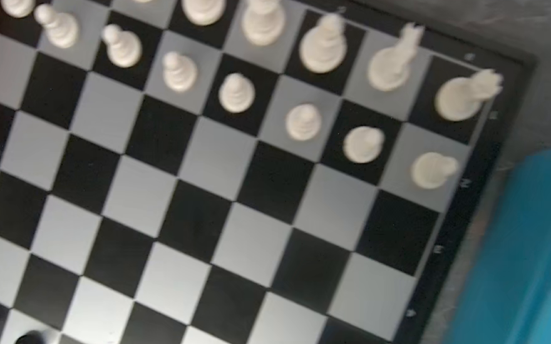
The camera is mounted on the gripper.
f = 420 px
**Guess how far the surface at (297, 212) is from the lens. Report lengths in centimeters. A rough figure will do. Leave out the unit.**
21

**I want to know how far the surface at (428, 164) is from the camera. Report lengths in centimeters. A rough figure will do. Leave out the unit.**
21

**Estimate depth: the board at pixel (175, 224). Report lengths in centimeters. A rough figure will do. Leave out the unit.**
21

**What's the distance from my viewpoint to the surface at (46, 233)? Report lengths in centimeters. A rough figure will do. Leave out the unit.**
21

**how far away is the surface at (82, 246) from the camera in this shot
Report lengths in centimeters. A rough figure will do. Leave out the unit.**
21

